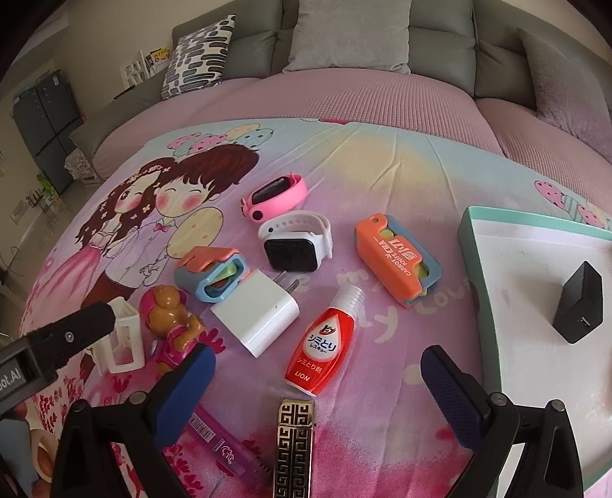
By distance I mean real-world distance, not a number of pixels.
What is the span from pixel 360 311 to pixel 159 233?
226 millimetres

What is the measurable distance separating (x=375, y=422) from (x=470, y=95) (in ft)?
3.172

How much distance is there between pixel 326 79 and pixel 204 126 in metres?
0.323

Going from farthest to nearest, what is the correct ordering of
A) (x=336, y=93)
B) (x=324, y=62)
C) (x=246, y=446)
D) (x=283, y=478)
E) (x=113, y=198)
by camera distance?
(x=324, y=62), (x=336, y=93), (x=113, y=198), (x=246, y=446), (x=283, y=478)

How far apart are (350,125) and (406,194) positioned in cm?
17.1

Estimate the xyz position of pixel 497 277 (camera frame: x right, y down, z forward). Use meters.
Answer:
(0.146, 0.018, 0.147)

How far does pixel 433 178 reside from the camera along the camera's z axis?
0.746ft

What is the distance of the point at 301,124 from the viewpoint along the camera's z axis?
34.4 cm

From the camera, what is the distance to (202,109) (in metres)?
0.613

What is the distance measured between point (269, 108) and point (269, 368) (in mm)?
485

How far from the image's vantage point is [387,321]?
15.0 centimetres

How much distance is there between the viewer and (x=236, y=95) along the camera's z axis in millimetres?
569

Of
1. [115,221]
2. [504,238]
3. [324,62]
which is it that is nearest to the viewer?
[504,238]

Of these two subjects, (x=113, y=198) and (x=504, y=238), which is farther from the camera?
(x=113, y=198)

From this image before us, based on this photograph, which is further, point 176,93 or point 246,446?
point 176,93

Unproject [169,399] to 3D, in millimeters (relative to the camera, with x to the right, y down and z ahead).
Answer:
(-47, 49, 63)

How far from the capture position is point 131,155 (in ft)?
2.223

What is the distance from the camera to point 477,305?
13.3cm

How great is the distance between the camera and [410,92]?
1.429ft

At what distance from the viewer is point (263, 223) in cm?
19.8

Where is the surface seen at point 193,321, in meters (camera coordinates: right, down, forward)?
(-0.070, 0.043, 0.136)

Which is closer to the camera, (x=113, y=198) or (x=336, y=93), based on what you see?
(x=113, y=198)

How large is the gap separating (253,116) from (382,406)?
1.673 feet
